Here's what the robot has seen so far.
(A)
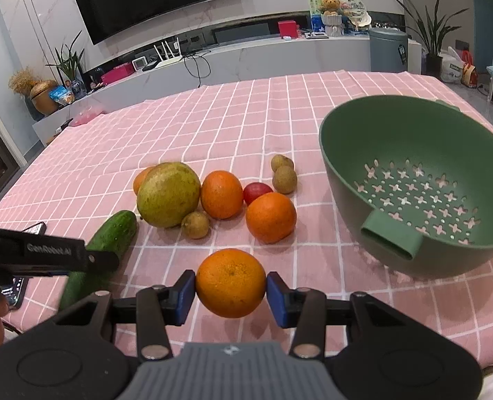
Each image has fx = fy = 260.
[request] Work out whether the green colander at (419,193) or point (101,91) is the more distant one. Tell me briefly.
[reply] It's point (101,91).
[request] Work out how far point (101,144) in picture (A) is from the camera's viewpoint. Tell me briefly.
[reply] It's roughly 502 millimeters from the lens.
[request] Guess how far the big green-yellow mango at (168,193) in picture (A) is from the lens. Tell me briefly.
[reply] I'd say 227 millimeters.
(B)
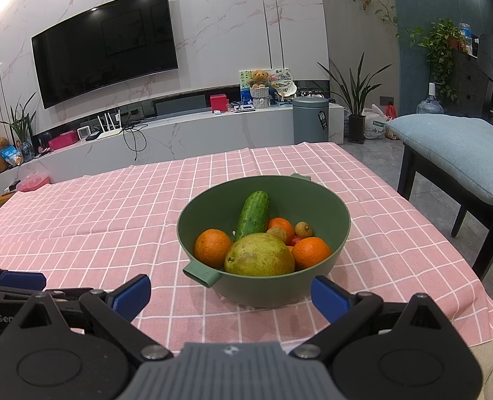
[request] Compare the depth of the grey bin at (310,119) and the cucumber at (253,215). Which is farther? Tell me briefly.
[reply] The grey bin, I'd say.
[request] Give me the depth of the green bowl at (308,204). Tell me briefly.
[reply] Estimated at 337 millimeters.
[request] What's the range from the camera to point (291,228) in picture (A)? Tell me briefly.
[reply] Around 212 millimeters.
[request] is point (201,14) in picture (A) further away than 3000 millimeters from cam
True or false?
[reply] false
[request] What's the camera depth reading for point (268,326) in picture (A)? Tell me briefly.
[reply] 171 millimeters from the camera.
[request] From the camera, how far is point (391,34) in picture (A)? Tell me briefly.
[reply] About 1037 millimeters.
